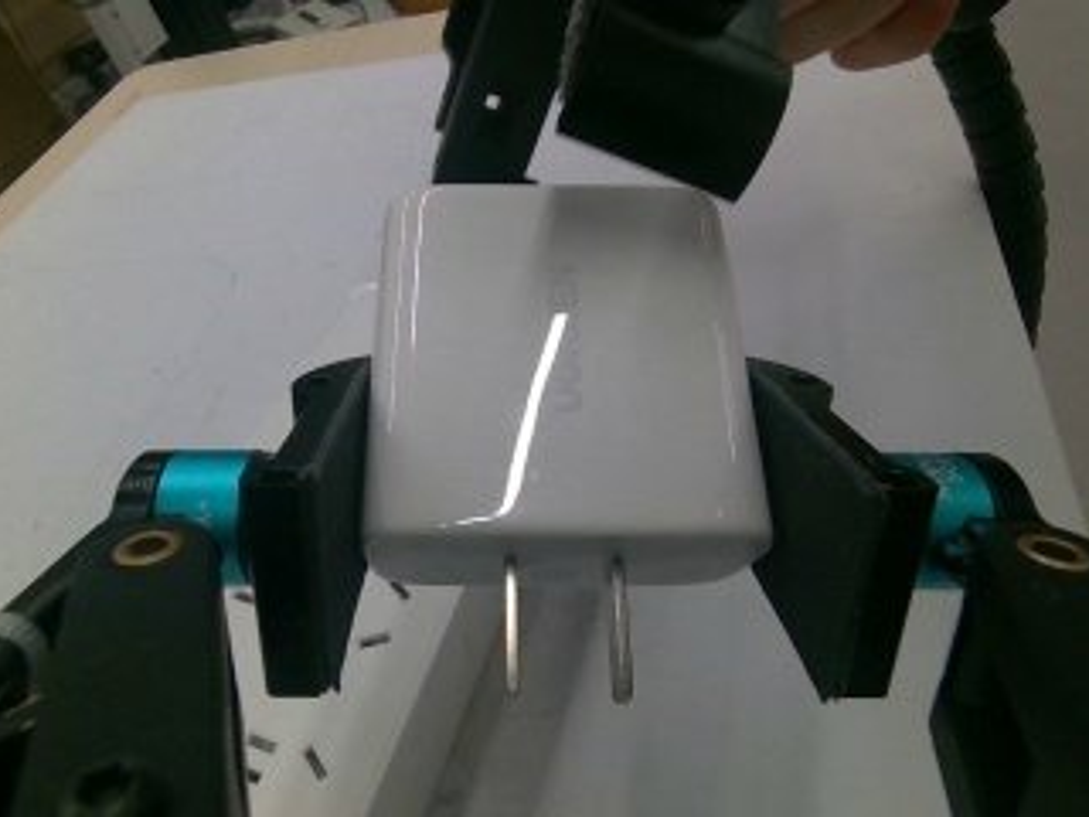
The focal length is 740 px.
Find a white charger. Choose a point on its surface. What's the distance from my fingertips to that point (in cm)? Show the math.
Where the fingertips would meet: at (550, 457), depth ≈ 11.4 cm
White charger: at (563, 464), depth ≈ 7.7 cm
Forward = object depth - fingertip depth = 7.7 - 11.4 = -3.7 cm
Right of the fingertips ≈ -0.2 cm
Down from the fingertips ≈ -0.2 cm
Straight-line distance = √(forward² + right² + down²) = √((-3.7)² + (-0.2)² + (-0.2)²) = 3.7 cm
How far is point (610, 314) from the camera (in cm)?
8.4
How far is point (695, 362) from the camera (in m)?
0.082
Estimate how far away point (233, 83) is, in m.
0.514
